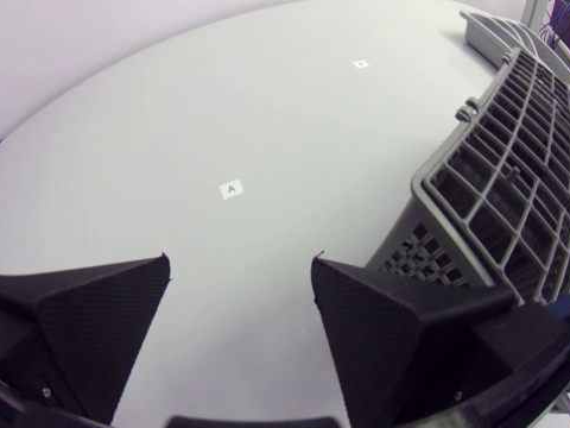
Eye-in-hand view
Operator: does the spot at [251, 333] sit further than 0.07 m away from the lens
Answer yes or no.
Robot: Yes
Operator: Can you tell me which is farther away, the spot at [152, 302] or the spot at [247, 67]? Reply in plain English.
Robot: Comparing how far the spot at [152, 302] and the spot at [247, 67] are from the camera, the farther is the spot at [247, 67].
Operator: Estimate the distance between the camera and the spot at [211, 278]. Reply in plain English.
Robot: Measured from the camera, the spot at [211, 278] is 0.189 m away.
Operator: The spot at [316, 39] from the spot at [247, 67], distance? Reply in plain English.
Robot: The distance of the spot at [316, 39] from the spot at [247, 67] is about 0.118 m.
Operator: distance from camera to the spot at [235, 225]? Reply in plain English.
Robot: The spot at [235, 225] is at a depth of 0.208 m.
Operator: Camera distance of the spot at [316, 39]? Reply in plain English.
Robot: Judging by eye, the spot at [316, 39] is 0.331 m from the camera.
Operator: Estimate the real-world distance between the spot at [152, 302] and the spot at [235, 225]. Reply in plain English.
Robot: Going straight from the spot at [152, 302] to the spot at [235, 225] covers 0.125 m.
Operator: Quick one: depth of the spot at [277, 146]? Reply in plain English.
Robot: Seen from the camera, the spot at [277, 146] lies at a depth of 0.241 m.
